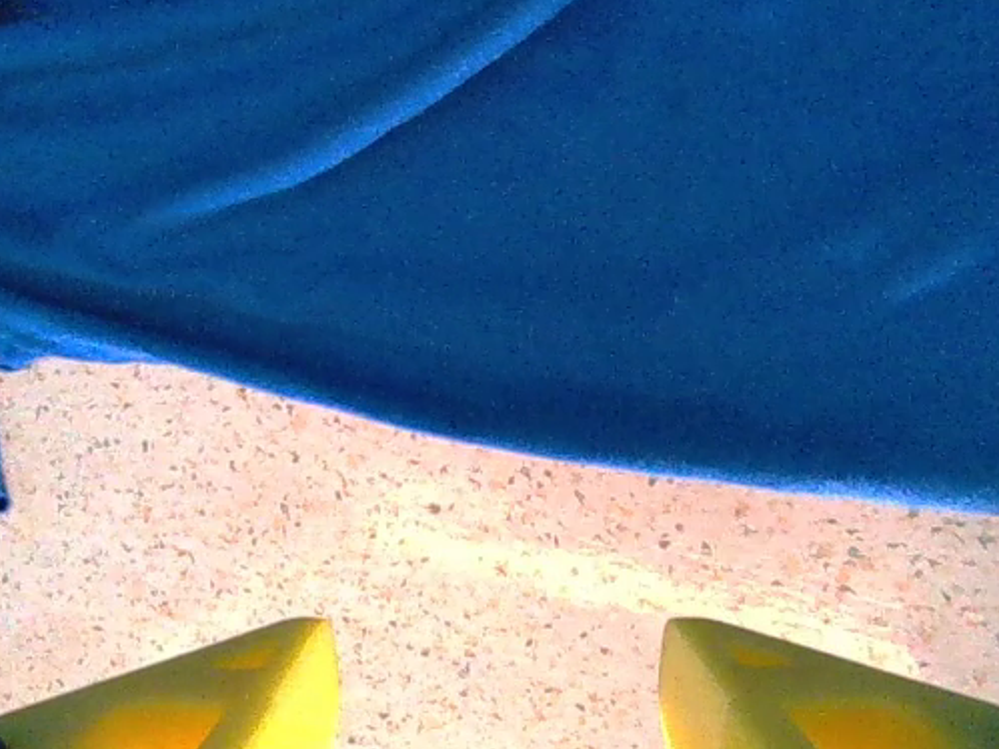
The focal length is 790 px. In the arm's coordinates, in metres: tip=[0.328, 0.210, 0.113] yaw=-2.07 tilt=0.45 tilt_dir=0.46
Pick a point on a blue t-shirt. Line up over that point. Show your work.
Blue t-shirt: pixel (643, 177)
Going straight down, the gripper lands at: (651, 429)
Gap right in the image: about -0.003 m
Gap up in the image: about 0.058 m
Image right, in the arm's axes = (cos(yaw), sin(yaw)) = (cos(-2.07), sin(-2.07)) = (-0.479, -0.878)
Image up, in the arm's axes = (-sin(yaw), cos(yaw)) = (0.878, -0.479)
Move = gap right * image right + gap up * image up = -0.003 * (-0.479, -0.878) + 0.058 * (0.878, -0.479) = (0.052, -0.025) m
Goal = tip + move = (0.328, 0.210) + (0.052, -0.025) = (0.380, 0.185) m
Length of the move = sqrt(0.052^2 + (-0.025)^2) = 0.058 m
Lined up already (within 0.02 m)? 0.058 >= 0.02, so no
